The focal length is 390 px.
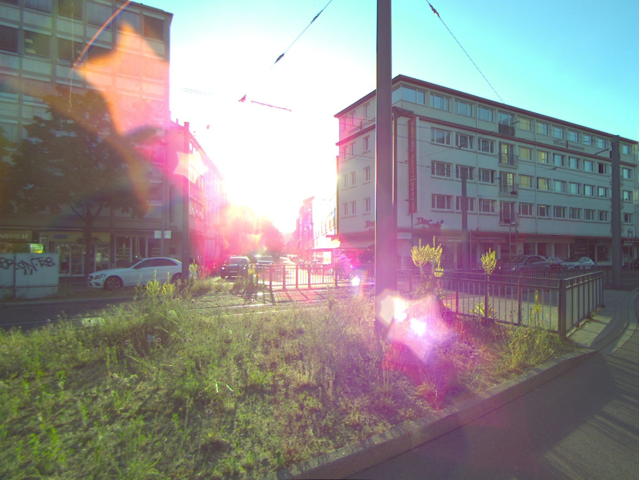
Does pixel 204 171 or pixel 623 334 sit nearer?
pixel 623 334

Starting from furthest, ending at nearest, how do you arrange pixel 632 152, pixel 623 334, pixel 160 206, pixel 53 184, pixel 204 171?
pixel 632 152 > pixel 204 171 > pixel 160 206 > pixel 53 184 > pixel 623 334

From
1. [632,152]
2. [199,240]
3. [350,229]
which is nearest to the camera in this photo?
[350,229]

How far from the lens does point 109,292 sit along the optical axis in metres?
13.3

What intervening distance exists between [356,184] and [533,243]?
2002 centimetres

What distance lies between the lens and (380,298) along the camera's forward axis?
18.4ft

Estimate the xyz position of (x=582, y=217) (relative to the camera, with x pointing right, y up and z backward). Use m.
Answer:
(31.10, 2.52, -45.52)

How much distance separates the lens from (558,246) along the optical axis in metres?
44.5

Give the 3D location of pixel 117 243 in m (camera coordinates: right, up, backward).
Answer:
(-17.06, -0.25, -33.78)

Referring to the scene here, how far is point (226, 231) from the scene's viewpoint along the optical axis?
6438cm

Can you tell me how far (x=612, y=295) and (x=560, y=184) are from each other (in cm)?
3778

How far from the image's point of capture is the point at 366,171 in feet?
122

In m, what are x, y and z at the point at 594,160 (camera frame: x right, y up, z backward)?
(33.89, 9.38, -47.48)

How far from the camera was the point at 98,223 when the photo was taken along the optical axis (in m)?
28.9

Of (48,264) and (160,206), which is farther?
(160,206)

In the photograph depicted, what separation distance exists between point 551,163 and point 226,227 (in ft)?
153

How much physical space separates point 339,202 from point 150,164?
1855 cm

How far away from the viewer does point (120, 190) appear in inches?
913

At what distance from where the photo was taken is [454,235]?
31831 mm

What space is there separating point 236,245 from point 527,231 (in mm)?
54384

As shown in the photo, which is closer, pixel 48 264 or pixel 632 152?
pixel 48 264

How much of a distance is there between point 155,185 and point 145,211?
182 inches

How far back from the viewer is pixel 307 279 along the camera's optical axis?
17357 mm
